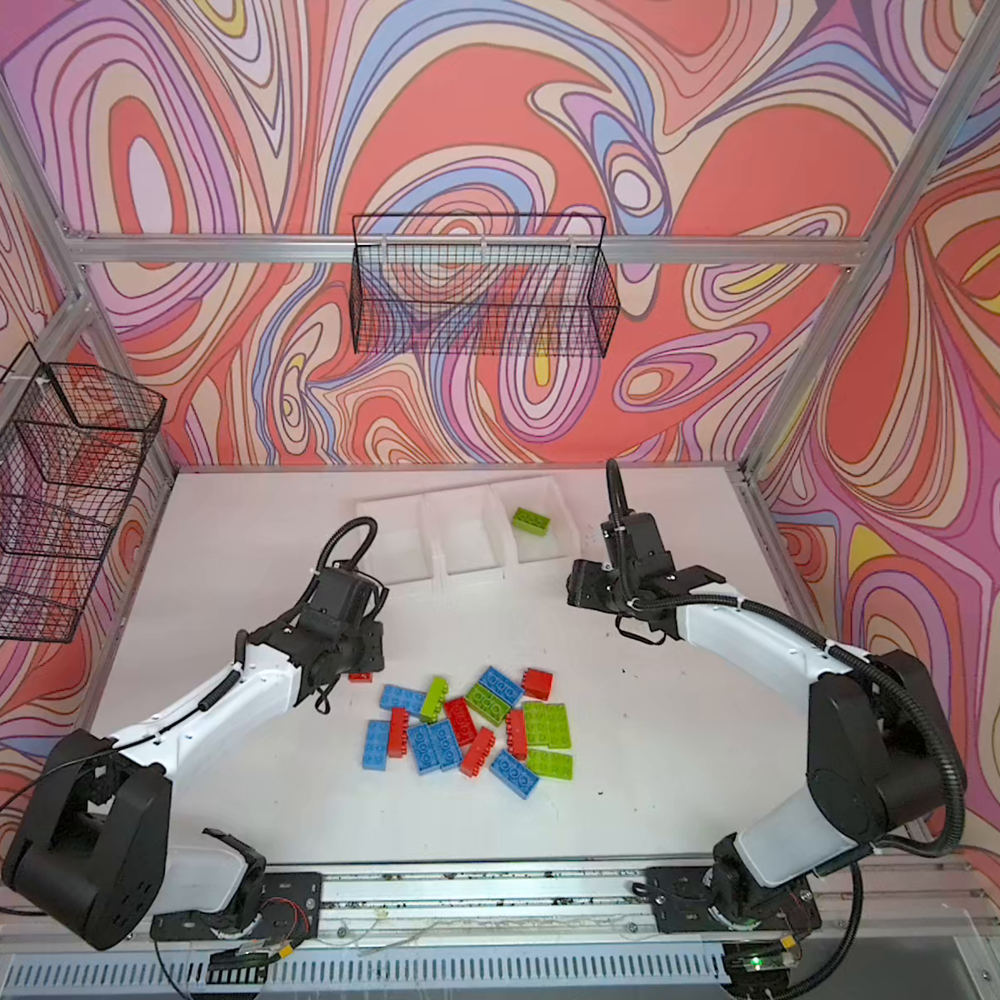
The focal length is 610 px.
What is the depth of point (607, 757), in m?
0.866
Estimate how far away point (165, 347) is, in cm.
106.7
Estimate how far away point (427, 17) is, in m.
0.743
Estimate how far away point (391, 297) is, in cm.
102.4
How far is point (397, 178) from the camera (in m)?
0.874
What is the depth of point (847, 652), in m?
0.494
